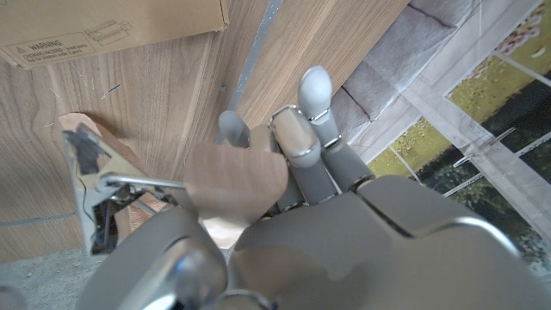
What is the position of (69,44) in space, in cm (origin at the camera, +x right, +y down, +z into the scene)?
(-18.7, -9.7, 17.7)

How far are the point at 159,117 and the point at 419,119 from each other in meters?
0.49

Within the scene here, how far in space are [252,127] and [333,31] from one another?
0.818ft

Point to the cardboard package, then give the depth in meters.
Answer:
[112,26], 0.179 meters

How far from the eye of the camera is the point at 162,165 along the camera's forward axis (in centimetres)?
45.8

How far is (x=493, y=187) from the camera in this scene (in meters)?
0.28

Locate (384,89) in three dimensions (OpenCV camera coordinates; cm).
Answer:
(24.2, -13.7, 41.1)

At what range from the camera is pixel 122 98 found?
0.30 metres

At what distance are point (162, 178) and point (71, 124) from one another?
22.2 centimetres

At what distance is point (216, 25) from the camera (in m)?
0.21

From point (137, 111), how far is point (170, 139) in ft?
0.28

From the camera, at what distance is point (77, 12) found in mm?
163

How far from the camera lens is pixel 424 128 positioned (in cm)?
36.0

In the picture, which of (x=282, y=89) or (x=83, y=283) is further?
(x=83, y=283)

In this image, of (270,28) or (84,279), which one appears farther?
(84,279)

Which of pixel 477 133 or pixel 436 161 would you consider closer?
pixel 477 133

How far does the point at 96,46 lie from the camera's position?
0.19 m

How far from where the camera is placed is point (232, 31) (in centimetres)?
28.7
